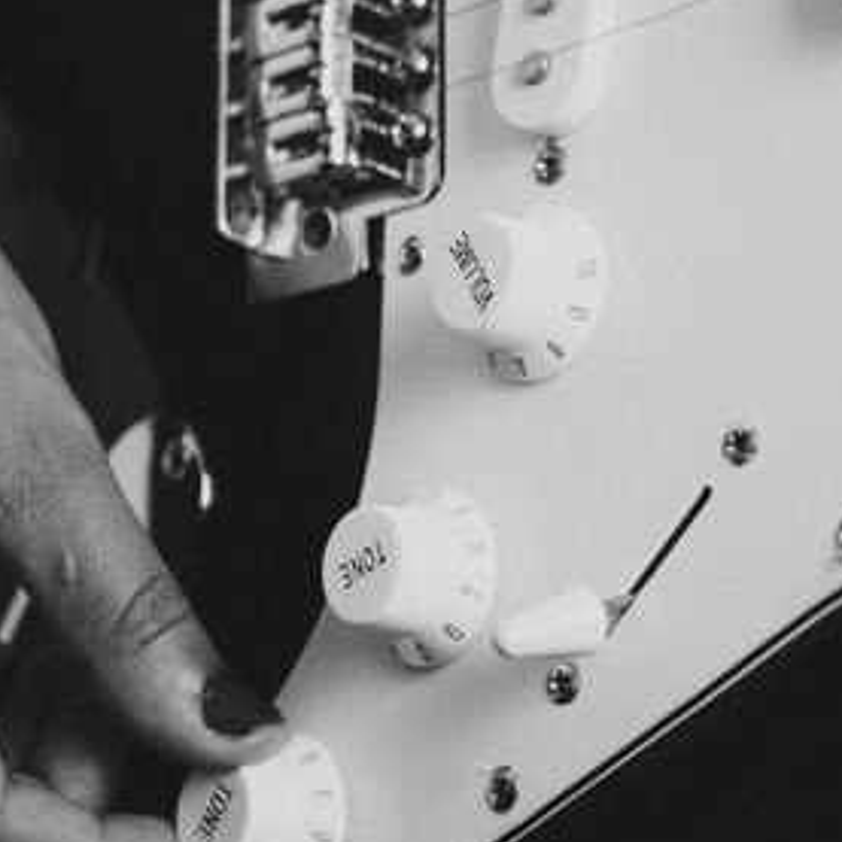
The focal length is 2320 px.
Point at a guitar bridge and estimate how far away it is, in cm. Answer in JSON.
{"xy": [332, 19], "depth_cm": 36.1}
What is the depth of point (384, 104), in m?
0.361
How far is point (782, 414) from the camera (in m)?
0.308
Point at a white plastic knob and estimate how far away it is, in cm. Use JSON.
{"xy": [524, 287], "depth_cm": 32.0}
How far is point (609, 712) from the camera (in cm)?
31.4
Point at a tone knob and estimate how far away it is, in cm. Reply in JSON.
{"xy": [414, 576], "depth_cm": 31.8}
